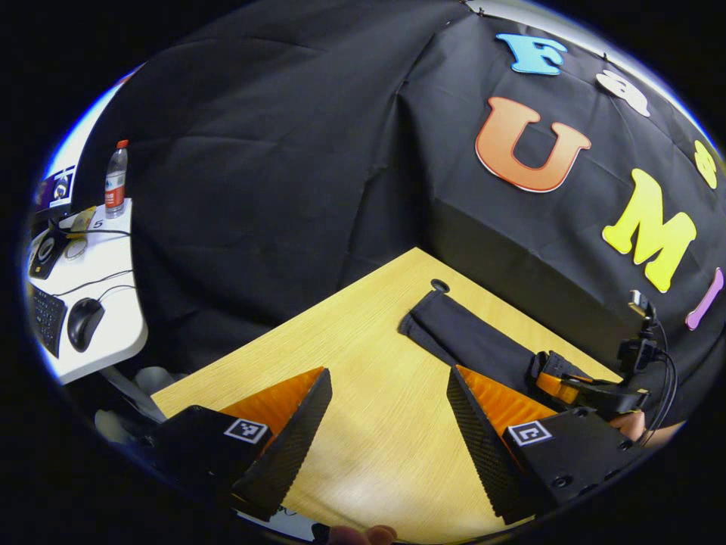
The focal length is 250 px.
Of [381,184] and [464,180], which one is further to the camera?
[381,184]

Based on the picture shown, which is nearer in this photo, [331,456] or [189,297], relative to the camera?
[331,456]

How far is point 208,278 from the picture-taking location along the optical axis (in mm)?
655

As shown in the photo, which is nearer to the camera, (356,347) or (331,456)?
(331,456)

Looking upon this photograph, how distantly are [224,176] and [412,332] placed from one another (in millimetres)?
620

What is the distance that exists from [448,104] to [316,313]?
709 mm

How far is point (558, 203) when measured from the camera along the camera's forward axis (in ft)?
1.493

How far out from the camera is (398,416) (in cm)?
24.1

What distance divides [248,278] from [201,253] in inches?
7.31

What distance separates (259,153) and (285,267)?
1.349 ft

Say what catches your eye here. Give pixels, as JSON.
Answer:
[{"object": "white side desk", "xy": [109, 303]}, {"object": "bottle", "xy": [115, 178]}]

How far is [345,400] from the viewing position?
243 mm

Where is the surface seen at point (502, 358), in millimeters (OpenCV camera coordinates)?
(258, 186, 374)

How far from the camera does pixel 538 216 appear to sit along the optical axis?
49.8 cm

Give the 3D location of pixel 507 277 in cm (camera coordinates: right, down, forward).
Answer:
(40.5, 1.4, 59.6)

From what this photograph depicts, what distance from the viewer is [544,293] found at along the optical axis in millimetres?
541

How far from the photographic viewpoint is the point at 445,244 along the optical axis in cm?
68.5

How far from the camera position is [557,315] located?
21.07 inches
